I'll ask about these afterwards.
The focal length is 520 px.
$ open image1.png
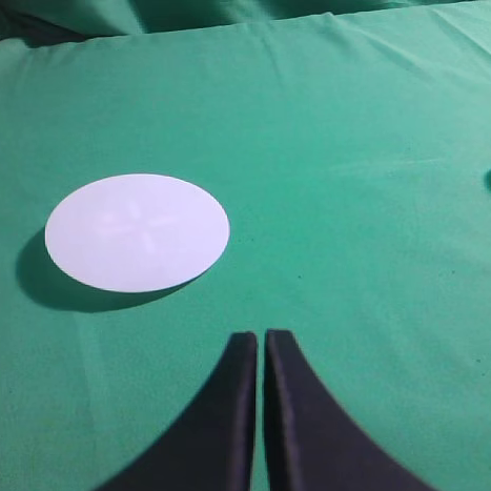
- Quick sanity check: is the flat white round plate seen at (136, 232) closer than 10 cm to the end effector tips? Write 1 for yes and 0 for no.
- 0
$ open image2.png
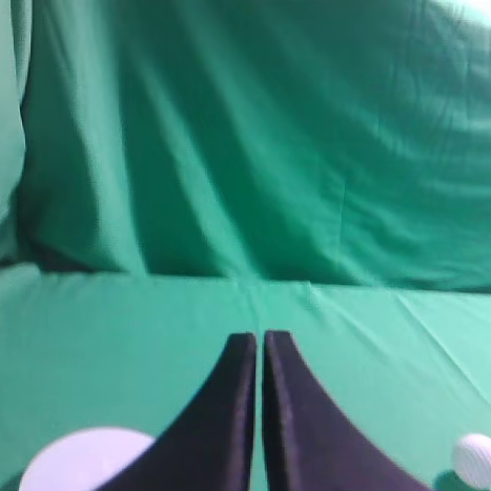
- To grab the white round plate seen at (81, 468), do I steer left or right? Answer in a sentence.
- It's left for the white round plate seen at (81, 468).
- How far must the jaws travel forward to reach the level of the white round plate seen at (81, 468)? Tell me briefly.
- Estimated 18.8 cm.
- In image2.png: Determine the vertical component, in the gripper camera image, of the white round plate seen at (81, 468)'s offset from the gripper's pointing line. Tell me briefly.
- Approximately 21.9 cm down.
